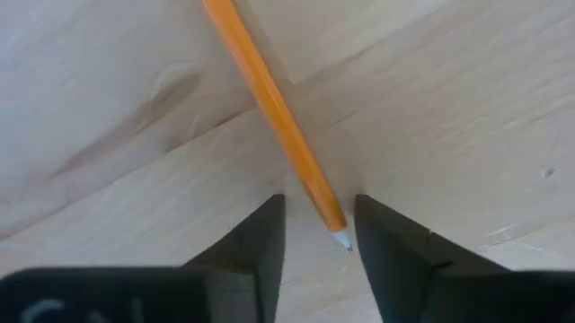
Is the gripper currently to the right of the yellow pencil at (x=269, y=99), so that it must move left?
Yep.
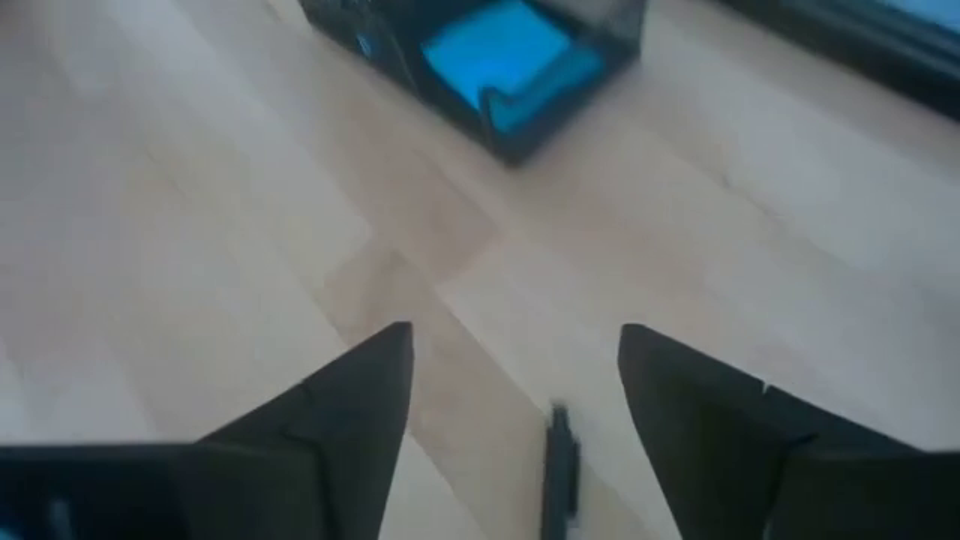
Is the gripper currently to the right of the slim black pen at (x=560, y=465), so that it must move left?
Nope.
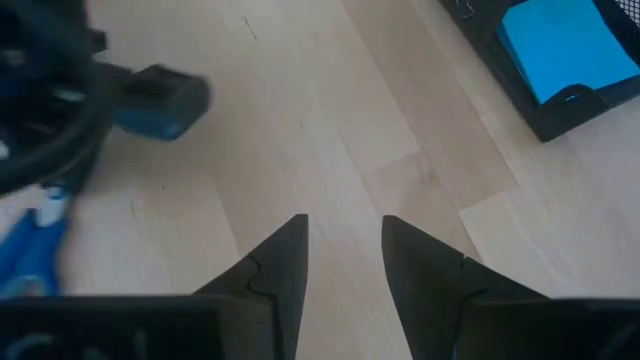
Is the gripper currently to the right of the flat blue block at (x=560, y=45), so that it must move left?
Nope.
